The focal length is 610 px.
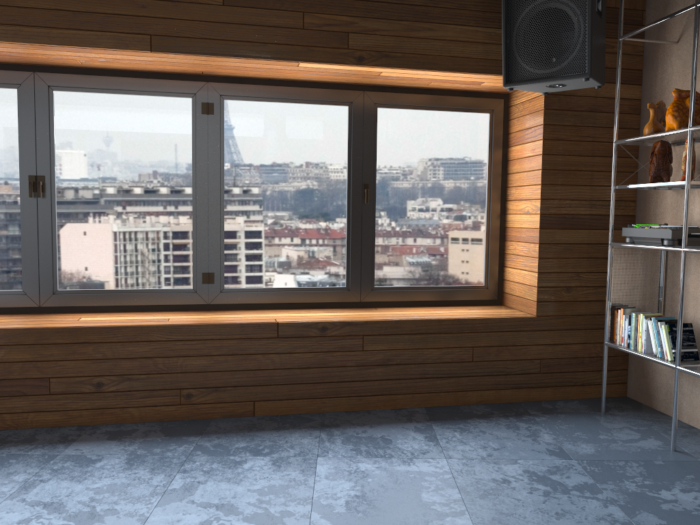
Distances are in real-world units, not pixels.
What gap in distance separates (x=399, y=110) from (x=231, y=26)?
1.21m

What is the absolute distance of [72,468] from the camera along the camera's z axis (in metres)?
2.67

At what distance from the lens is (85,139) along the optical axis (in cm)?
354

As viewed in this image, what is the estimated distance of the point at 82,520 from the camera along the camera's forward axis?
7.28 feet

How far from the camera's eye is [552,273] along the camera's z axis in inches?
146

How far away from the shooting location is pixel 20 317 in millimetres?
3403

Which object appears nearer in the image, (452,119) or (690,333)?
(690,333)

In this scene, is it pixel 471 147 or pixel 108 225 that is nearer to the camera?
pixel 108 225

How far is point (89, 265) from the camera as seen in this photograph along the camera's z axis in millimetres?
3595

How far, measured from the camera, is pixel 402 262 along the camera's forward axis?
13.1 ft

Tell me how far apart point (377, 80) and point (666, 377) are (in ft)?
8.04

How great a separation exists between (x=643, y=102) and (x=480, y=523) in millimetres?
2774

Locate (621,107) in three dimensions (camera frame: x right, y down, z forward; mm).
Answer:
(1664, -941, 3713)

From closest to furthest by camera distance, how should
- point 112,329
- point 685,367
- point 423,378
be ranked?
point 685,367
point 112,329
point 423,378

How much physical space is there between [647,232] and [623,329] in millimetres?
590

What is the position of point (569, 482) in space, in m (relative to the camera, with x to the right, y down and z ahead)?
(0.94, 0.95, 2.60)

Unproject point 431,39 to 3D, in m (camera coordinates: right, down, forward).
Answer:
(0.46, -1.26, 3.44)

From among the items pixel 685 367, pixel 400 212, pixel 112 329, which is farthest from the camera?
pixel 400 212

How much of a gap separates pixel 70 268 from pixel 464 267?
2471 millimetres

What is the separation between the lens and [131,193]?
3.61 metres

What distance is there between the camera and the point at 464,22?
347 cm

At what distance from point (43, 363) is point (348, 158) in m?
2.10

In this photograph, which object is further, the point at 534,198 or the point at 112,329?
the point at 534,198
